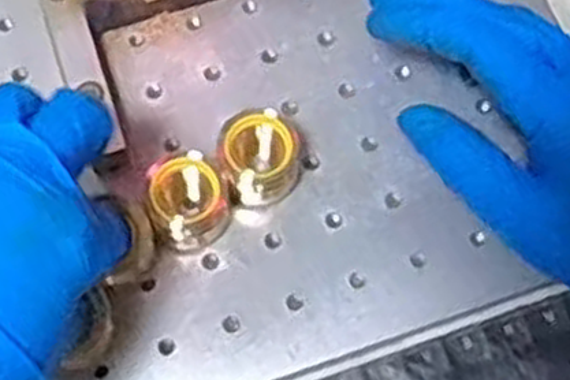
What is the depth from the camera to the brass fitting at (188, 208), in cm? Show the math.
Opposite edges: (189, 151), (189, 253)
Real span across the view ≈ 3.8 cm
Span in pixels = 253 - 151 = 102 px
Focal length ≈ 1030 px
Depth = focal length × real span / span in pixels = 1030 × 3.8 / 102 = 38.4 cm
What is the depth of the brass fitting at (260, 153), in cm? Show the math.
Opposite edges: (260, 109), (260, 209)
Real span across the view ≈ 3.8 cm
Span in pixels = 209 - 109 = 100 px
Depth = focal length × real span / span in pixels = 1030 × 3.8 / 100 = 39.1 cm
